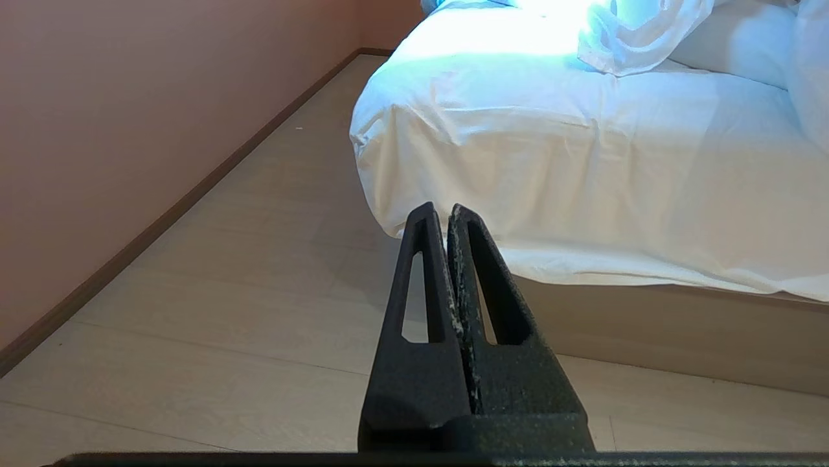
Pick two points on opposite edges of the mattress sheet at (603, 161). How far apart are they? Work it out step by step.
True size: about 32.4 cm
Endpoints: (567, 283), (630, 75)
Size in the image = sqrt((630 - 567)^2 + (283 - 75)^2) = 217 px
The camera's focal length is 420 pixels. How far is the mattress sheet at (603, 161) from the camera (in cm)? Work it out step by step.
Depth = focal length * true size / size in the image = 420 * 32.4 / 217 = 62.7 cm
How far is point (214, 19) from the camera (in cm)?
133.3
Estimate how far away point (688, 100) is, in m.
0.581
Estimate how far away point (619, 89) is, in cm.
60.3
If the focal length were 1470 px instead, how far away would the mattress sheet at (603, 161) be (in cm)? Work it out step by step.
Depth = focal length * true size / size in the image = 1470 * 32.4 / 217 = 219.5 cm
